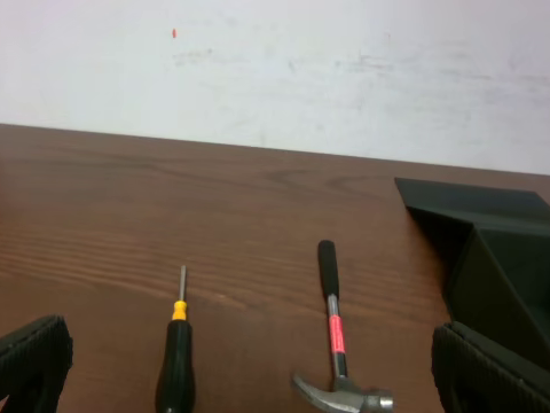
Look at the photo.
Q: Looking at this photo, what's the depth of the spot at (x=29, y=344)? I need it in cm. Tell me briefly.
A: The distance between the lens and the spot at (x=29, y=344) is 7.6cm.
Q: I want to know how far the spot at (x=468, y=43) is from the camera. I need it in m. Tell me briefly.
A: The spot at (x=468, y=43) lies at roughly 0.515m from the camera.
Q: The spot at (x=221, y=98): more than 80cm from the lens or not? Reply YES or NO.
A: NO
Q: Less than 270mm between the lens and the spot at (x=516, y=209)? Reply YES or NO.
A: NO
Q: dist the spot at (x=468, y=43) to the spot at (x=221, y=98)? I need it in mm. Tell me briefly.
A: The vector from the spot at (x=468, y=43) to the spot at (x=221, y=98) has a length of 355mm.
